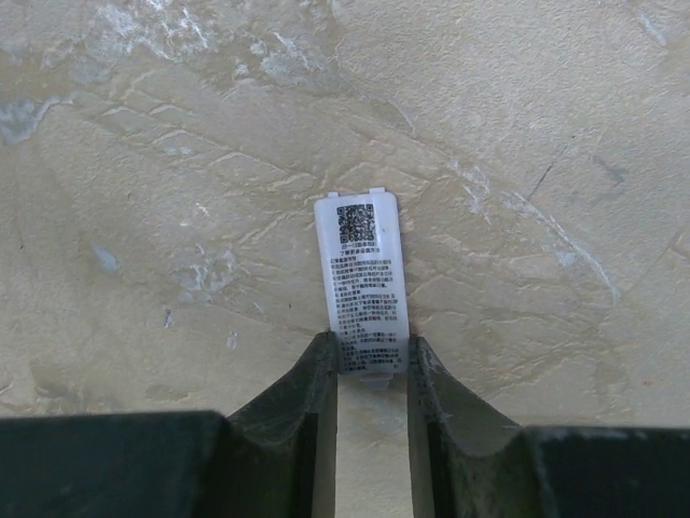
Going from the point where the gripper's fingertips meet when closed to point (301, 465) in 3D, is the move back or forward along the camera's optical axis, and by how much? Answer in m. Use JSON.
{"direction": "back", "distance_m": 0.072}

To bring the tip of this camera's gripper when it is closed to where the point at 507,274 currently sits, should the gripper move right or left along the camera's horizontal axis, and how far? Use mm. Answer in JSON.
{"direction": "right", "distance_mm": 40}

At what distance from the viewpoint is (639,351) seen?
0.477ft

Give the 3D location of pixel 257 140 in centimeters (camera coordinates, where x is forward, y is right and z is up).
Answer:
(13.3, -2.4, 3.3)

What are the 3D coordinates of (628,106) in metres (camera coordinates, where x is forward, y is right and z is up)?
(0.122, 0.077, 0.042)

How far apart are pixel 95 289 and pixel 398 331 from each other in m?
0.096

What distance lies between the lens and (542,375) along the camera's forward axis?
15.1 cm

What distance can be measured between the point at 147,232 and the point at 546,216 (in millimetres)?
119

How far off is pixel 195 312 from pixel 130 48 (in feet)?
0.253

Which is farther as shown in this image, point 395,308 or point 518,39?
point 395,308

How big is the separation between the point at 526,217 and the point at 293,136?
2.79 inches

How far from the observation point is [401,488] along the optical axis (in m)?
0.170

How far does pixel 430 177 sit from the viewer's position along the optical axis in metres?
0.133

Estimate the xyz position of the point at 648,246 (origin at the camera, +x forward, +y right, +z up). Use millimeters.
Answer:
(134, 92, 4)

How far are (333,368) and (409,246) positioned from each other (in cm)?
4.2

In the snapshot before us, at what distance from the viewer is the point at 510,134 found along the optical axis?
0.416 feet

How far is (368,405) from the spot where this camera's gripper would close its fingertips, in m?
0.025

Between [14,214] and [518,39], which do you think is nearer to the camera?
[518,39]

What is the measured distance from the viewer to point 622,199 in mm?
130

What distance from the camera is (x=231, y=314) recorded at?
15.2 centimetres

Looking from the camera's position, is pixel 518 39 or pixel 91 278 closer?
pixel 518 39

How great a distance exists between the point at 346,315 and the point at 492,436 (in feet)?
0.264

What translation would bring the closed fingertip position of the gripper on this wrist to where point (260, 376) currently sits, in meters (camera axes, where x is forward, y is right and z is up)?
(0.011, -0.038, -0.011)

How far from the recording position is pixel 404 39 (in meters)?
0.122

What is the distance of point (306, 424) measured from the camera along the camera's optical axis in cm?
8.2
